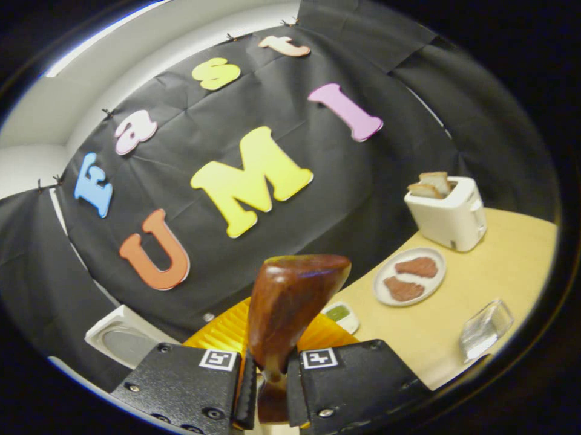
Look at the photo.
[request] Which has the larger depth value, the spot at (252, 359) or the spot at (321, 211)? Use a full sentence.
[reply] Measured from the camera, the farther of the spot at (252, 359) and the spot at (321, 211) is the spot at (321, 211).
[request] How much distance lies between the wooden spoon @ (290, 302) and the spot at (252, 359), point to point? Use a full sentence.
[reply] In the real scene, the wooden spoon @ (290, 302) and the spot at (252, 359) are separated by 4.7 cm, point to point.
[request] Depth estimate for the wooden spoon @ (290, 302), please. Use a full sentence.
[reply] The distance between the lens and the wooden spoon @ (290, 302) is 5.7 cm.
[request] How far away from the viewer does the spot at (428, 254) sit? Use a full sentence.
[reply] The spot at (428, 254) appears at a camera distance of 42.3 cm.
[request] Depth reading at the spot at (391, 181)? Use a full sentence.
[reply] The picture puts the spot at (391, 181) at a depth of 64.3 cm.
[request] In this picture, how far from the camera is the spot at (187, 300)? Use a full sentence.
[reply] The z-distance from the camera to the spot at (187, 300) is 59.7 cm.
[request] What's the camera depth reading for the spot at (228, 118)? Use a full sentence.
[reply] The estimated depth of the spot at (228, 118) from the camera is 61.9 cm.
[request] How far off is the spot at (155, 118) from whoever took this picture? Use a full sentence.
[reply] In this image, the depth of the spot at (155, 118) is roughly 57.9 cm.
